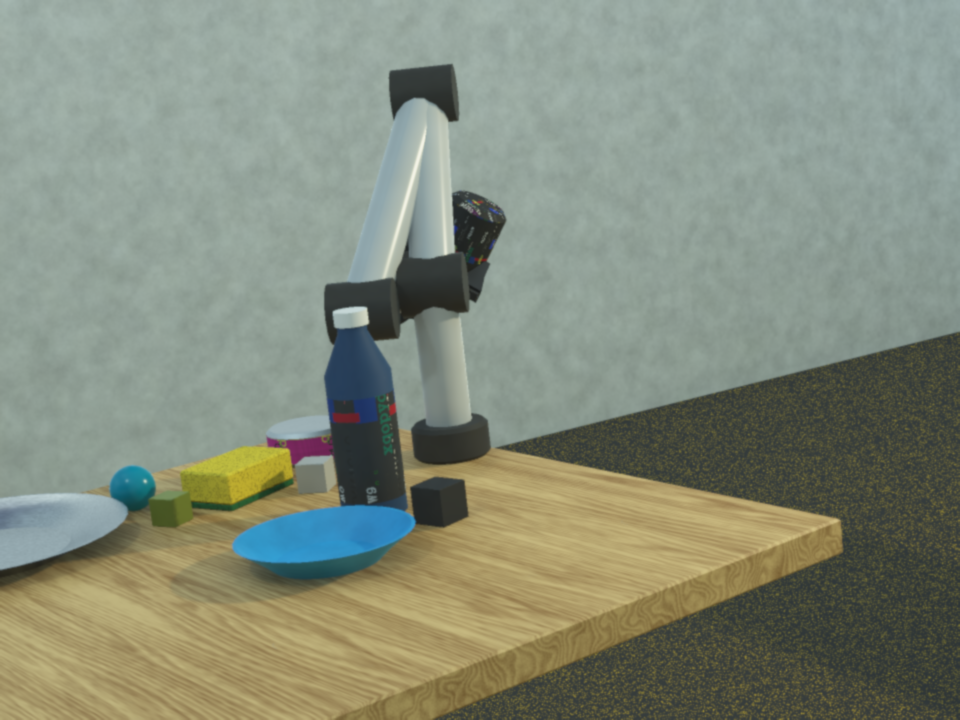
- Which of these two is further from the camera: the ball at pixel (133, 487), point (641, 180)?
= point (641, 180)
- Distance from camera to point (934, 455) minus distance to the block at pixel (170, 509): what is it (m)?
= 2.72
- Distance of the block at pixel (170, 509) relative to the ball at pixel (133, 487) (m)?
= 0.07
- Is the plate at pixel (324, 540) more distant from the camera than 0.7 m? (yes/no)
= yes
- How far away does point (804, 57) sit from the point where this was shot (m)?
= 5.25
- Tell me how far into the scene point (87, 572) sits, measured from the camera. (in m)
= 1.47
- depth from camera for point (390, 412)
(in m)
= 1.53
